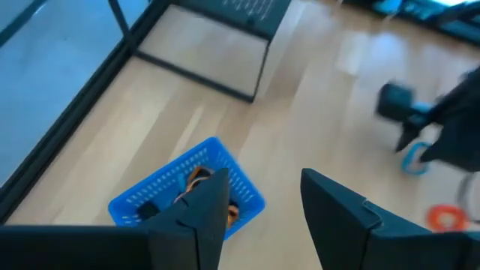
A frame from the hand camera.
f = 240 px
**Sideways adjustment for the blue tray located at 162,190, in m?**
0.121 m left

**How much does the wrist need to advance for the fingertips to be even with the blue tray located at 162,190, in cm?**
roughly 19.3 cm

